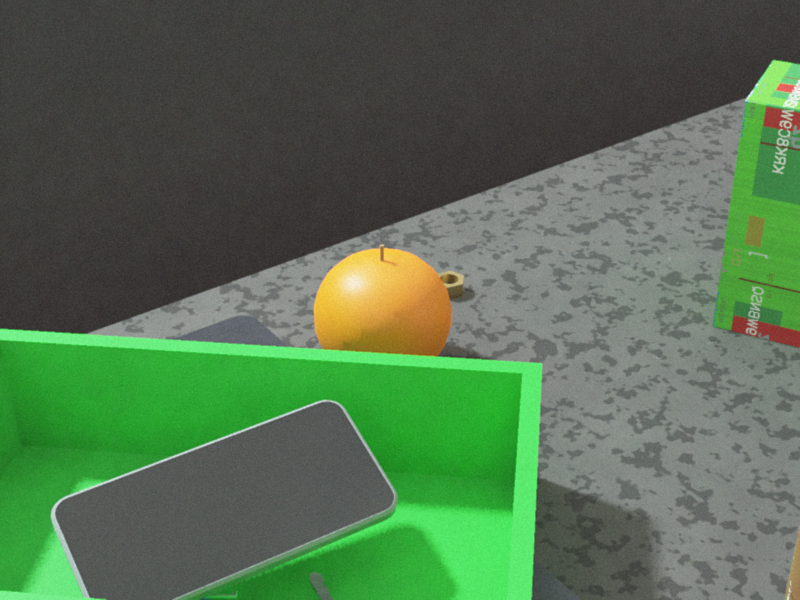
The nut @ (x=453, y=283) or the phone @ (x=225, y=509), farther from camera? the nut
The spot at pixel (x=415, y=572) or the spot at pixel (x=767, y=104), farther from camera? the spot at pixel (x=767, y=104)
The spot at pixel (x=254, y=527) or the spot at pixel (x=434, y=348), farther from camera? the spot at pixel (x=434, y=348)
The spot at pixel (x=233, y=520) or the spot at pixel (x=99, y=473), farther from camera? the spot at pixel (x=99, y=473)
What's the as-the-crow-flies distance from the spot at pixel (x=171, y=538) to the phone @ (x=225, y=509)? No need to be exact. 29 mm
